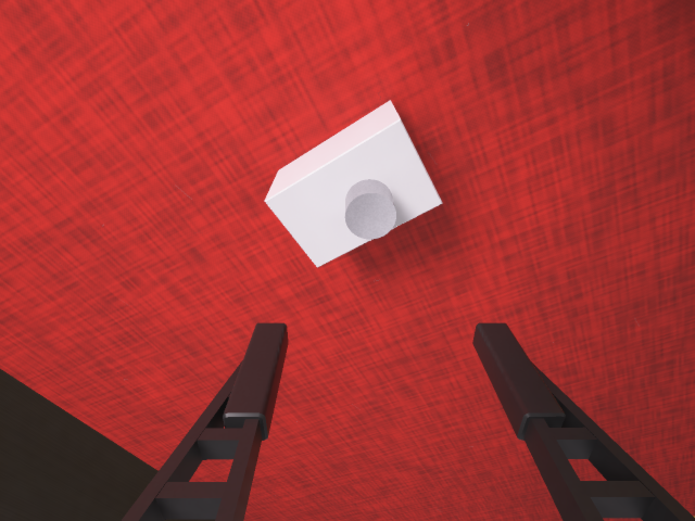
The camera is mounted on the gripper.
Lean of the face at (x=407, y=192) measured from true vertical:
90 degrees
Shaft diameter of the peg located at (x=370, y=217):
0.02 metres
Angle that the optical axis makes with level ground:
56 degrees
